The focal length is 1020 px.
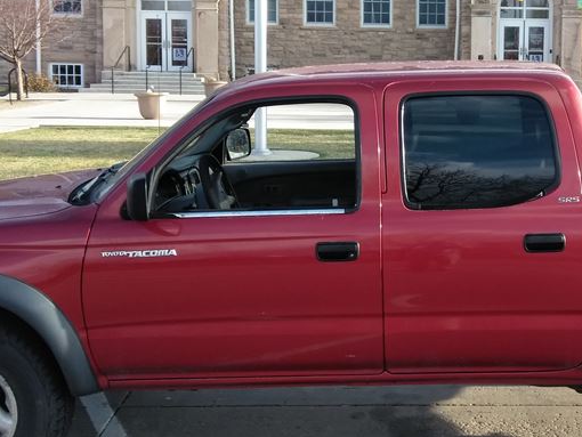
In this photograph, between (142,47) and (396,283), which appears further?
(142,47)

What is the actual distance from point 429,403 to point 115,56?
33.4 metres

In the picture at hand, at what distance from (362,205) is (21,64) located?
30311 millimetres

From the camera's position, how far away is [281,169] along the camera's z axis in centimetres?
582

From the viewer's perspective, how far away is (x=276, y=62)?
38.4m

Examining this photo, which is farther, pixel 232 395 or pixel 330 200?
pixel 232 395

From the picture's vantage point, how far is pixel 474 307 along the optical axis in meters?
4.30

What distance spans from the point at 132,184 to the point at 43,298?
2.01 feet

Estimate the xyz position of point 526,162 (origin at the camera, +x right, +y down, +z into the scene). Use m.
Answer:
(1.02, -0.24, 4.33)

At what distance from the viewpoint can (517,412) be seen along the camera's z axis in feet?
18.5

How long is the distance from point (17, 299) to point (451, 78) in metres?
2.04

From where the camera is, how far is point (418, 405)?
5864 millimetres

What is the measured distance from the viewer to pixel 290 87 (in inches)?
180

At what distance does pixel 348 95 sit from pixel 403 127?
284 mm

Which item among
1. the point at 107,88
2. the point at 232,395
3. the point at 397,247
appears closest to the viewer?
the point at 397,247

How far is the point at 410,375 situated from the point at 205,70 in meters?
33.9

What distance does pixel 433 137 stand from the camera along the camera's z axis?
173 inches

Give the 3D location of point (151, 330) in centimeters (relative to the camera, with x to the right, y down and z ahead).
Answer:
(-58, 47, 449)

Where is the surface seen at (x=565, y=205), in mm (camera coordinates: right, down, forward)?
(1158, -49, 4226)

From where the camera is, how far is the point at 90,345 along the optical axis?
453 cm

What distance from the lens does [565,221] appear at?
421 centimetres

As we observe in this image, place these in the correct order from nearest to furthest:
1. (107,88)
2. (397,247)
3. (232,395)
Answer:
(397,247) < (232,395) < (107,88)

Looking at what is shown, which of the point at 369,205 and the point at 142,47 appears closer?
the point at 369,205
